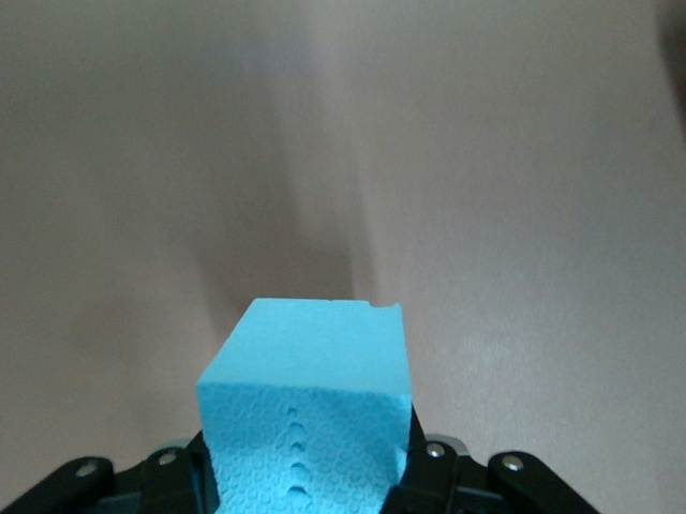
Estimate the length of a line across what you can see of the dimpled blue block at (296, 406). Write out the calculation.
Actual size ≈ 5.7 cm
Edges: (199, 406), (411, 406)
Apparent size = 411 - 199 = 212 px
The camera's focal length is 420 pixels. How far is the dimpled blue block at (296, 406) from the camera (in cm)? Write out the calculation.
Distance from the camera = focal length × actual size / apparent size = 420 × 5.7 / 212 = 11.3 cm
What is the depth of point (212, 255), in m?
0.226
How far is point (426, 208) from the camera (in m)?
0.217
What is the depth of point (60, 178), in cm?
22.6
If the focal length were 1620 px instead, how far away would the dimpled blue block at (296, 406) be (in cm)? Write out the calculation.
Distance from the camera = focal length × actual size / apparent size = 1620 × 5.7 / 212 = 43.6 cm
